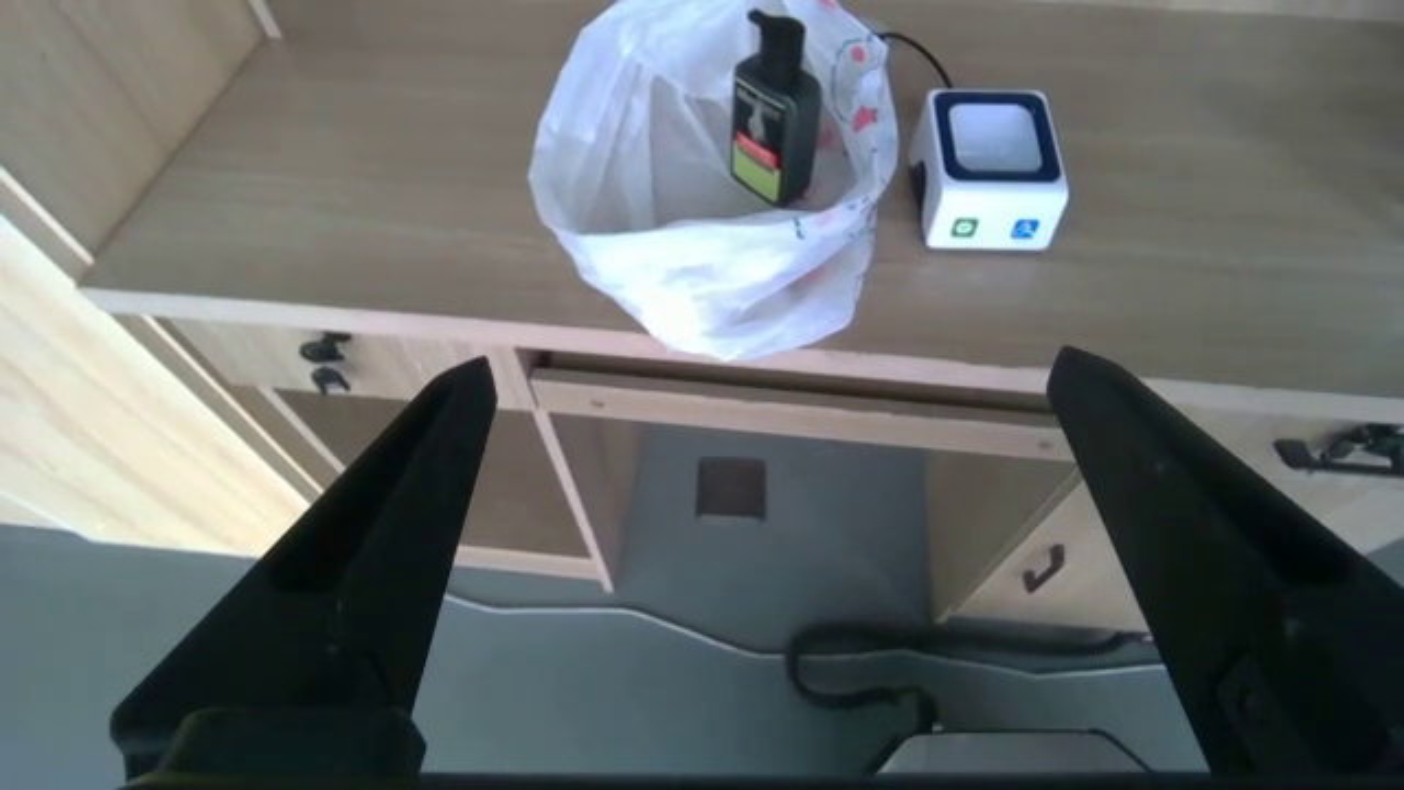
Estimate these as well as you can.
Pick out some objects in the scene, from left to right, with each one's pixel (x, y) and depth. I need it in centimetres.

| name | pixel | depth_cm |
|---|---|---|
| white plastic bag | [628, 174] | 57.8 |
| black pump bottle | [775, 99] | 49.9 |
| black cable | [852, 637] | 110.0 |

